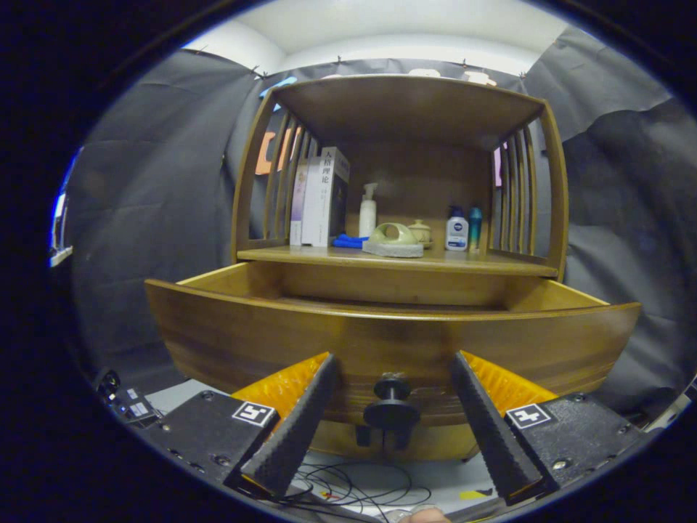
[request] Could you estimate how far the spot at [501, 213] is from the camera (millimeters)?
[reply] 485 mm
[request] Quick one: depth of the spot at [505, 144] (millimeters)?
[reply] 441 mm
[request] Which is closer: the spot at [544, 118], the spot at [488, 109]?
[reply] the spot at [544, 118]
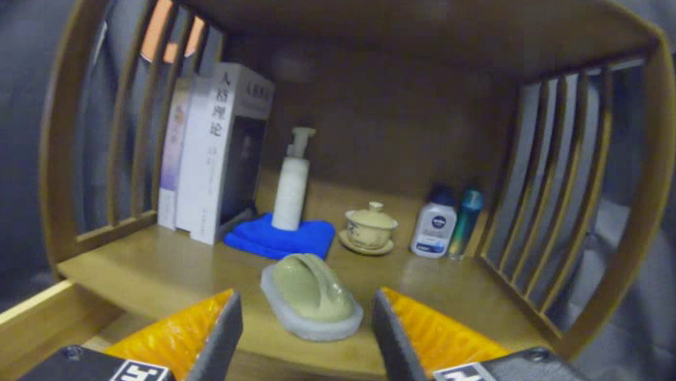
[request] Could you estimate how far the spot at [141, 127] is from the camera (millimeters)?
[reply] 328 mm
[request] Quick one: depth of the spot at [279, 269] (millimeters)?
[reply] 287 mm
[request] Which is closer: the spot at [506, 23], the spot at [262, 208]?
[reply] the spot at [506, 23]
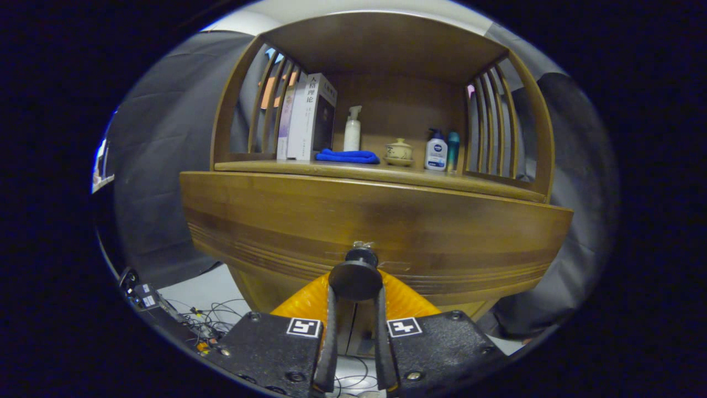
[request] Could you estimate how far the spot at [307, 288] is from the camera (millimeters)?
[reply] 100 mm
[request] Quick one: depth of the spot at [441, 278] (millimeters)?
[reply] 130 mm
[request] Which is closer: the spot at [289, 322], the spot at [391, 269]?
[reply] the spot at [289, 322]
